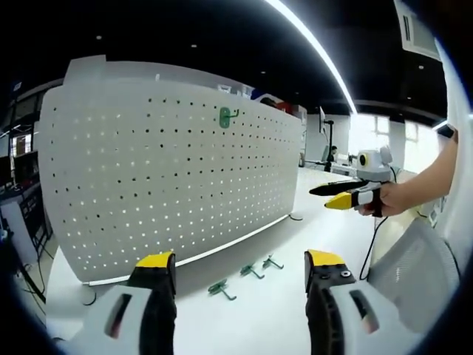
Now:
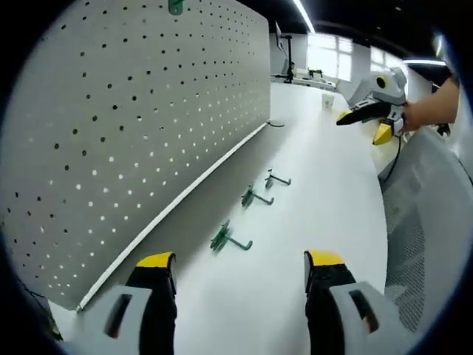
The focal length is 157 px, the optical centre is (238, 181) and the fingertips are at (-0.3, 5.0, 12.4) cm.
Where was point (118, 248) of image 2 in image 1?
[133, 261]
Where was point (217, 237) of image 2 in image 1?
[215, 286]
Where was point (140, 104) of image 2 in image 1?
[179, 180]
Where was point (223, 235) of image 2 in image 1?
[219, 286]
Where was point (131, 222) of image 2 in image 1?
[149, 250]
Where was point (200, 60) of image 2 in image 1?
[236, 155]
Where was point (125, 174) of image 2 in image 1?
[156, 220]
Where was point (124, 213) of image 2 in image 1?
[146, 242]
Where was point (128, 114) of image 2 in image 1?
[170, 184]
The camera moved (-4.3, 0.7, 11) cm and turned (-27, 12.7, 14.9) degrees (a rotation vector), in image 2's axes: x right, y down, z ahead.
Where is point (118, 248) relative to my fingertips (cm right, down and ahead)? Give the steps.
In image 1: (133, 261)
Lens distortion: too large to triangulate
Estimated depth ≈ 15.7 cm
Right of the camera ≈ -17.0 cm
Down from the camera ≈ 9.5 cm
Offset = (right, down, depth) - fingertips = (-17.0, 9.5, 15.7) - (-0.3, 5.0, 12.4) = (-16.7, 4.5, 3.3) cm
Between the fingers? no
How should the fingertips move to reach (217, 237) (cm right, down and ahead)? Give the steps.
In image 1: (215, 286)
Lens distortion: too large to triangulate
Estimated depth ≈ 18.7 cm
Right of the camera ≈ -2.7 cm
Down from the camera ≈ 7.1 cm
Offset = (right, down, depth) - fingertips = (-2.7, 7.1, 18.7) - (-0.3, 5.0, 12.4) = (-2.4, 2.1, 6.3) cm
Between the fingers? no
